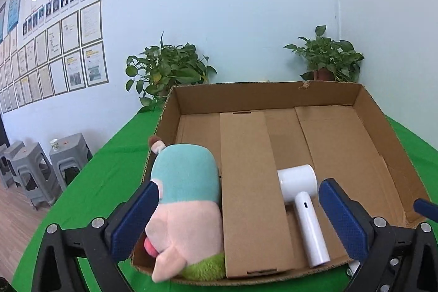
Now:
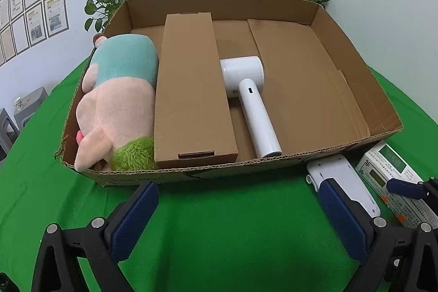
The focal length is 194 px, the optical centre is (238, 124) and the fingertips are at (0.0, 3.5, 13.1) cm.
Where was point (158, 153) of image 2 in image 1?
[229, 270]
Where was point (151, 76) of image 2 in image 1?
[215, 196]
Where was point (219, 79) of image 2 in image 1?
[278, 194]
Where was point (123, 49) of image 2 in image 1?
[186, 169]
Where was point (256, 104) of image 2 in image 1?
[310, 219]
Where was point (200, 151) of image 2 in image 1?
[265, 268]
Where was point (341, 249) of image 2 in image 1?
out of view
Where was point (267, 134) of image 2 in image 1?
[319, 247]
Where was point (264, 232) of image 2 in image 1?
out of view
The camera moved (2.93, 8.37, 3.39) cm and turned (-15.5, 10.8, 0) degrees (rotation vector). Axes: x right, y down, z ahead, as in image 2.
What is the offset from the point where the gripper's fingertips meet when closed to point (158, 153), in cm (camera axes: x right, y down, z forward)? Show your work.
In image 1: (229, 270)
Lens distortion: too large to triangulate
Estimated depth ≈ 16.7 cm
Right of the camera ≈ -7.4 cm
Down from the camera ≈ 2.7 cm
Offset = (right, down, depth) - fingertips = (-7.4, 2.7, 16.7) - (0.0, 3.5, 13.1) = (-7.4, -0.8, 3.6) cm
Between the fingers? no
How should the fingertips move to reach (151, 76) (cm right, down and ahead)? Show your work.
In image 1: (215, 196)
Lens distortion: too large to triangulate
Estimated depth ≈ 20.9 cm
Right of the camera ≈ -10.4 cm
Down from the camera ≈ -5.7 cm
Offset = (right, down, depth) - fingertips = (-10.4, -5.7, 20.9) - (0.0, 3.5, 13.1) = (-10.4, -9.2, 7.8) cm
Between the fingers? no
